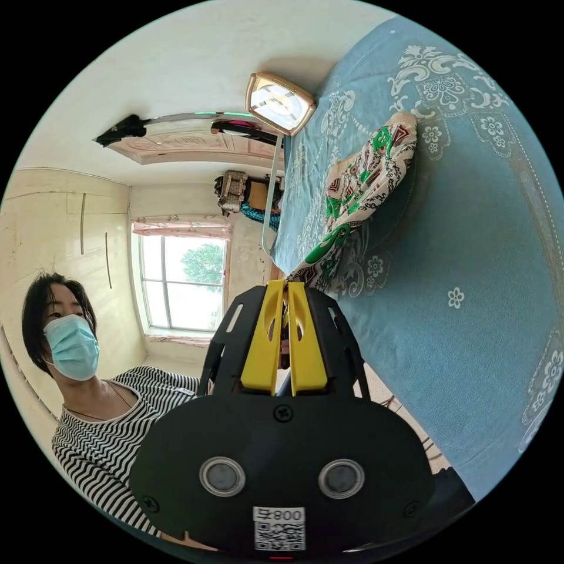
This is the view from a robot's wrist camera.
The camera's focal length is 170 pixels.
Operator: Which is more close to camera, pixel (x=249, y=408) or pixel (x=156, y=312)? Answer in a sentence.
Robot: It's pixel (x=249, y=408).
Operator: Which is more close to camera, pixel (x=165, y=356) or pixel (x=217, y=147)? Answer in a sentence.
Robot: It's pixel (x=217, y=147).
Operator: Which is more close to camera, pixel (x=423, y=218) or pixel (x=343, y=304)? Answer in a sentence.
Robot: It's pixel (x=423, y=218).
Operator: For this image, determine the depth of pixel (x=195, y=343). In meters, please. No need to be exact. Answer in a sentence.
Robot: It's roughly 4.9 m from the lens.
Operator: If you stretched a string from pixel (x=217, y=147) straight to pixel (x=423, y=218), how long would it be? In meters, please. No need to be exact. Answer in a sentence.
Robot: I get 2.9 m.
